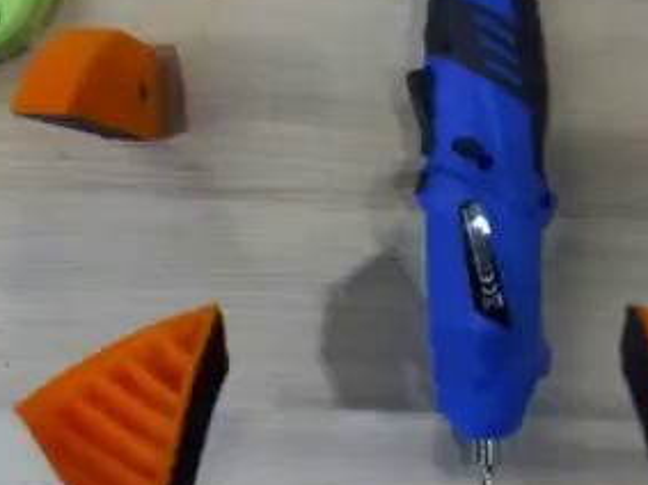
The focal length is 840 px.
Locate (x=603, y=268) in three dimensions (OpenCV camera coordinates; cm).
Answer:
(12.1, 1.1, 35.1)

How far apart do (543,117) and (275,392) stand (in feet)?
0.544

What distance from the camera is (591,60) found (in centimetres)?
34.9

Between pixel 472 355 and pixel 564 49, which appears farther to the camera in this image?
pixel 564 49

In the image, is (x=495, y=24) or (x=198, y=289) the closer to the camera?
(x=495, y=24)

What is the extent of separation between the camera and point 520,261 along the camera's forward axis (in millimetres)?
319

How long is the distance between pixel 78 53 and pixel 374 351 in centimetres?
16.6

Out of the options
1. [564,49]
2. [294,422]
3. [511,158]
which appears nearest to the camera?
[511,158]

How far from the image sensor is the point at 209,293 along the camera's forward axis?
1.238ft

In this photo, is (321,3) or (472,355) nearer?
(472,355)

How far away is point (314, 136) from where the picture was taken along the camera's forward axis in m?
0.368

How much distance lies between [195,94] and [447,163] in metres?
0.120

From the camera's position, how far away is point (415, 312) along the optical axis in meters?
0.364

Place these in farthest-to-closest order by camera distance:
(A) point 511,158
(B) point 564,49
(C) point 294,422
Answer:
(C) point 294,422 > (B) point 564,49 > (A) point 511,158

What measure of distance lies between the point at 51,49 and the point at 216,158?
0.276 feet

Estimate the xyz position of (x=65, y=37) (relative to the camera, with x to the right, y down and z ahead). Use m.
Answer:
(-0.093, -0.074, 0.322)

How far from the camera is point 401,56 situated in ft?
1.184

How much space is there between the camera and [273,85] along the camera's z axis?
37.0 centimetres

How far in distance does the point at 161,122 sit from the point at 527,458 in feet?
0.709

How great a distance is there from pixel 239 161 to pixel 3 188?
0.106 meters

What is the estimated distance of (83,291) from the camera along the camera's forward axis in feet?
1.267

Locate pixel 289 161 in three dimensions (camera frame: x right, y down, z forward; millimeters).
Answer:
(-14, -35, 370)

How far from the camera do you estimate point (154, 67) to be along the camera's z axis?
366 millimetres
